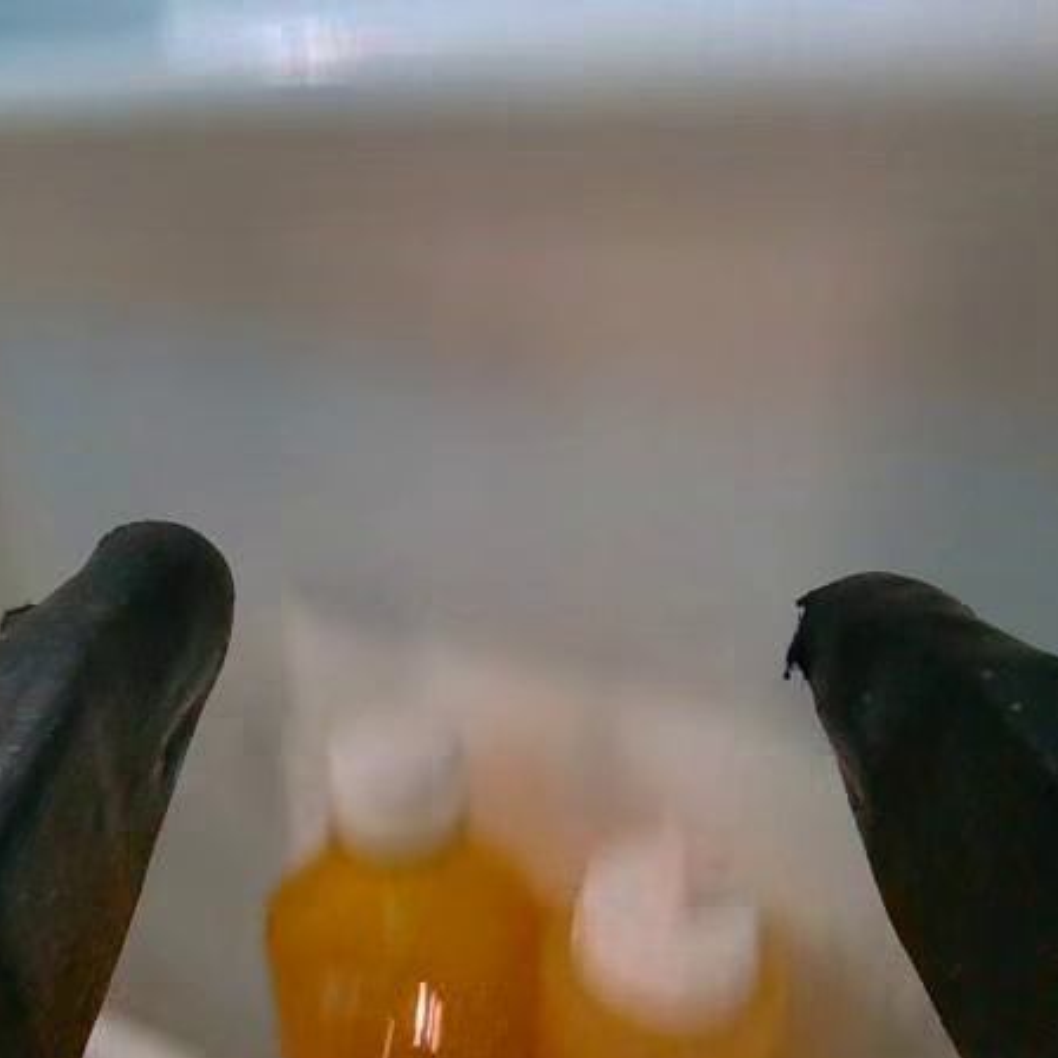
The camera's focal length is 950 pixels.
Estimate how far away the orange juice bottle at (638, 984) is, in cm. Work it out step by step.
True size ≈ 4.3 cm
Edges: (544, 984), (785, 984)
Size in pixels = 785 − 544 = 241 px
Depth = focal length × true size ÷ size in pixels = 950 × 4.3 ÷ 241 = 17.0 cm
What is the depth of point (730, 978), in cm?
16.1
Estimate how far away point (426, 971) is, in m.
0.183
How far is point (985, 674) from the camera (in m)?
0.072
